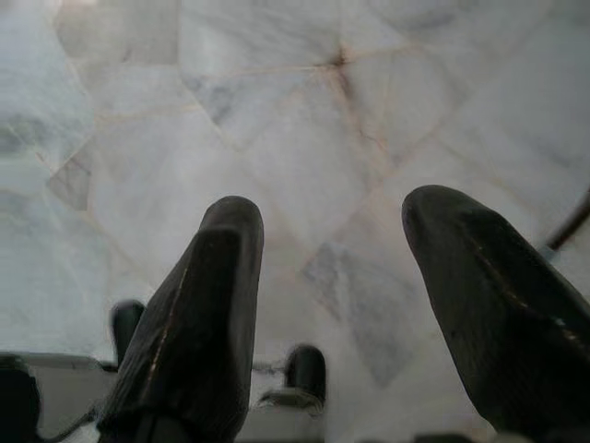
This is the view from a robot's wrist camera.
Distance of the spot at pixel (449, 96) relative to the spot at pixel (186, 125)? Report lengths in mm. Estimated: 498 mm.
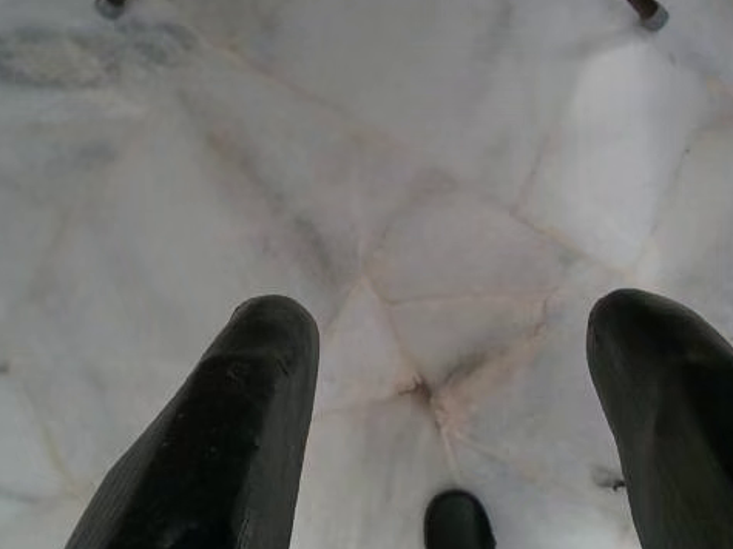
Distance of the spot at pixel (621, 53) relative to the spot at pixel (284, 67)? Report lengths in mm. Estimated: 389 mm.
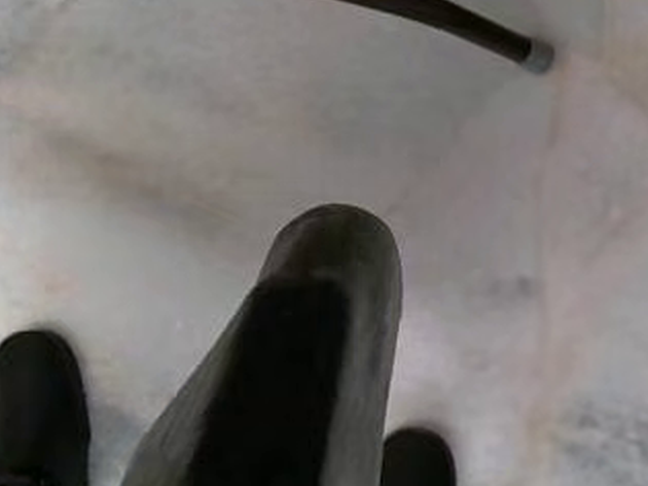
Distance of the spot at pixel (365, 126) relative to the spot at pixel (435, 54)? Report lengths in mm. Estimated: 81 mm.
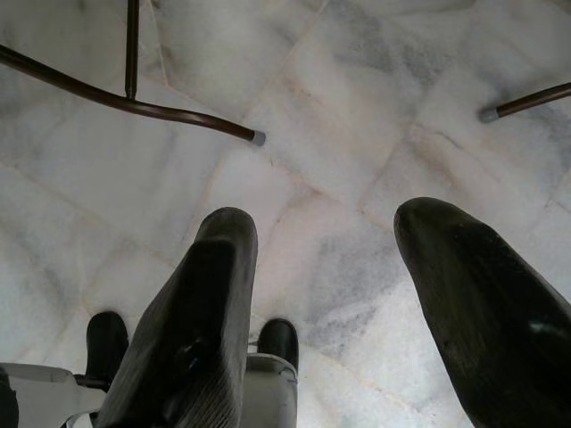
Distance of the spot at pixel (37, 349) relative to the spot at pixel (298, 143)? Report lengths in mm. Estimated: 604 mm.
